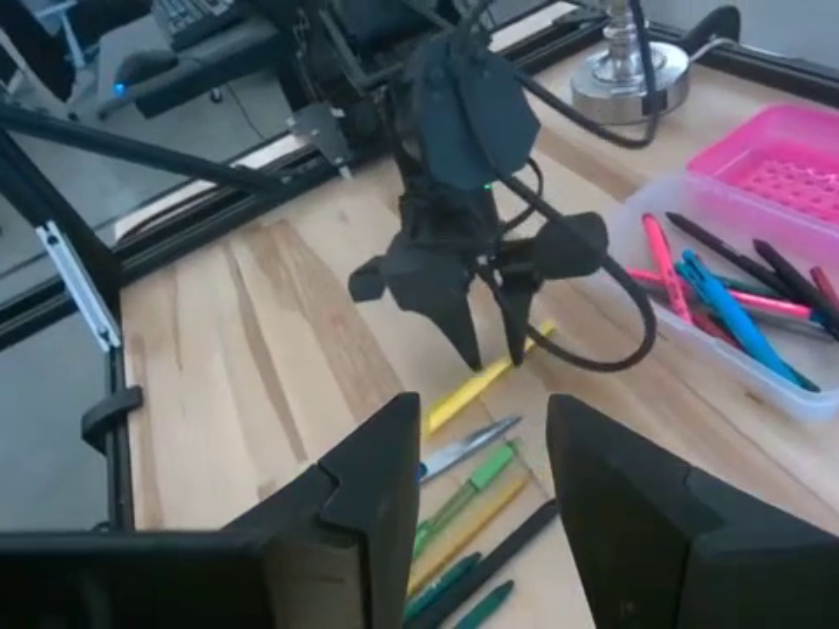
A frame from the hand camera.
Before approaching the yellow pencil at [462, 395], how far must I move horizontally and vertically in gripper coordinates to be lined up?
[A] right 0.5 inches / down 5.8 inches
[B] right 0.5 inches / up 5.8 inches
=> [A] right 0.5 inches / down 5.8 inches
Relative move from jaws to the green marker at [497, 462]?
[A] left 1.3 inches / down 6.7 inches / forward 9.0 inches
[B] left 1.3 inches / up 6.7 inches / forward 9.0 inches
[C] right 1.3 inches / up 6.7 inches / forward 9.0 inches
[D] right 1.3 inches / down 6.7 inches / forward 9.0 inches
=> [D] right 1.3 inches / down 6.7 inches / forward 9.0 inches
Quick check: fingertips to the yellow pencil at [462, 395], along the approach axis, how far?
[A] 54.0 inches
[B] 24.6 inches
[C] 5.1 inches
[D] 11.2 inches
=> [D] 11.2 inches
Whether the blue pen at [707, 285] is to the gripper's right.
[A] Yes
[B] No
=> [A] Yes
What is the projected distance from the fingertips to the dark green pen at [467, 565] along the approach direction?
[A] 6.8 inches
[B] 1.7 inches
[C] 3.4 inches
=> [A] 6.8 inches
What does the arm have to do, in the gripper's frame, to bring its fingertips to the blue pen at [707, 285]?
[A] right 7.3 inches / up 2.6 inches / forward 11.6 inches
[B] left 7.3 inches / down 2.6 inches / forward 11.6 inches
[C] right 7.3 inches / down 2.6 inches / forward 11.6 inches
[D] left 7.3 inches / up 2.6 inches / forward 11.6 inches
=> [C] right 7.3 inches / down 2.6 inches / forward 11.6 inches
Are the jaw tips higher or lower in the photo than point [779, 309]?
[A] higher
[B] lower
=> [B] lower
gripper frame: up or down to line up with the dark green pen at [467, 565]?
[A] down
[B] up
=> [A] down
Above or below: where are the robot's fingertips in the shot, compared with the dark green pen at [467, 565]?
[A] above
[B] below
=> [A] above
